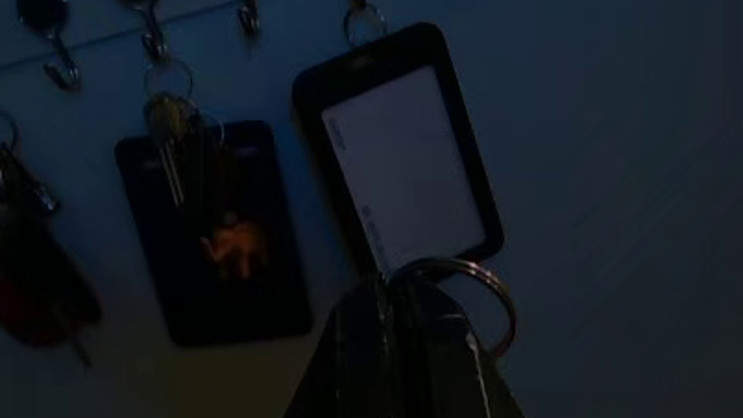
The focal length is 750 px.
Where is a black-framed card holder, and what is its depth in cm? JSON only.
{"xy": [398, 145], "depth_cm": 26.6}
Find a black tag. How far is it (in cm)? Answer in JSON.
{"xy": [219, 237], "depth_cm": 27.4}
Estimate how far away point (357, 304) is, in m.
0.096
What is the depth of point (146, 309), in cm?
30.2
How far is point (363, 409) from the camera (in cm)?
7.9
